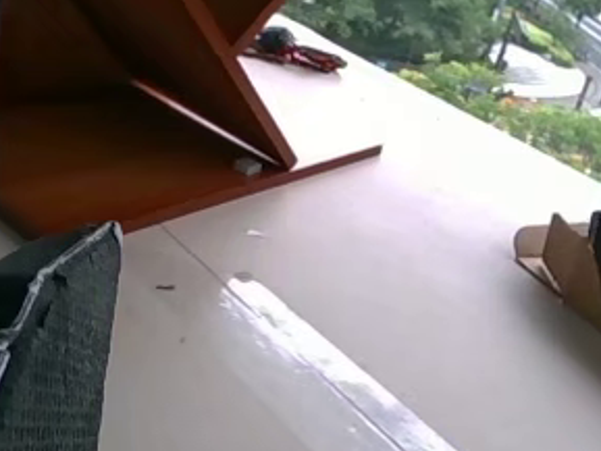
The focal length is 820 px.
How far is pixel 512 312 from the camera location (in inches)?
18.56

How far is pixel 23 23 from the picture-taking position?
51.1 centimetres

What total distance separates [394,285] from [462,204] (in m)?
0.155

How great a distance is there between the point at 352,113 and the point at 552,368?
0.357m

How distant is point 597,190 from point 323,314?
0.390m

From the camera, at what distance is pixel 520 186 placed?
2.200 feet

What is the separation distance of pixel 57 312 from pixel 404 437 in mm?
290

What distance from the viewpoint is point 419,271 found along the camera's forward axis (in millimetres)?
490

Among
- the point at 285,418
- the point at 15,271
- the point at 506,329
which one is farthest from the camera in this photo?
the point at 506,329

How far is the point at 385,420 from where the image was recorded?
0.359 m

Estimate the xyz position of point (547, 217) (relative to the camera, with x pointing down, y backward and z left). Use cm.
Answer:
(-0.7, -62.2, -18.6)

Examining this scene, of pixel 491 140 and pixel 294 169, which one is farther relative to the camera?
pixel 491 140

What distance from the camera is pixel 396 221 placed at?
54.4 centimetres

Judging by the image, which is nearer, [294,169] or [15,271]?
[15,271]

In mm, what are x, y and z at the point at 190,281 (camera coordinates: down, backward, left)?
(28, -422, 56)

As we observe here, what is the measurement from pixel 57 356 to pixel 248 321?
32.5cm

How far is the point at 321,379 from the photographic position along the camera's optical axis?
0.376 metres

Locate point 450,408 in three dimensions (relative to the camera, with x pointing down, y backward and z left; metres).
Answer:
(0.081, -0.376, -0.067)

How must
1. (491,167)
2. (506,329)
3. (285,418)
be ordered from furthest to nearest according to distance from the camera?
(491,167)
(506,329)
(285,418)

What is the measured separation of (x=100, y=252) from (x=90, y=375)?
0.015 meters

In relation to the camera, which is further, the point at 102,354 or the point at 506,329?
the point at 506,329

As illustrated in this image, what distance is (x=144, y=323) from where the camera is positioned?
383 millimetres

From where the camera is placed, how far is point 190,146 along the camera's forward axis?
0.558 meters
